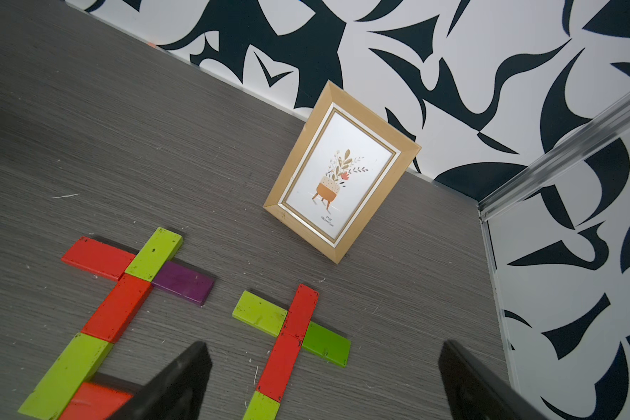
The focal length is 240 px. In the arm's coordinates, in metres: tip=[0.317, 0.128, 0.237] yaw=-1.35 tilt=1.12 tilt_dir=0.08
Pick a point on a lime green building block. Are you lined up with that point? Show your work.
Lime green building block: pixel (262, 410)
Where the gripper would land if it went straight down: (275, 383)
Offset right in the image ~ -0.009 m
Offset up in the image ~ -0.022 m
Image right, in the arm's axes = (cos(yaw), sin(yaw)) = (cos(-1.35), sin(-1.35)) = (0.219, -0.976)
Image up, in the arm's axes = (-sin(yaw), cos(yaw)) = (0.976, 0.219)
Move = offset right * image right + offset up * image up = -0.009 * (0.219, -0.976) + (-0.022) * (0.976, 0.219) = (-0.023, 0.004) m
Target = tip + move = (0.317, 0.128) + (-0.023, 0.004) = (0.294, 0.132) m
Distance to move = sqrt((-0.023)**2 + 0.004**2) = 0.023 m
Lined up (within 0.02 m)? 0.023 >= 0.02, so no
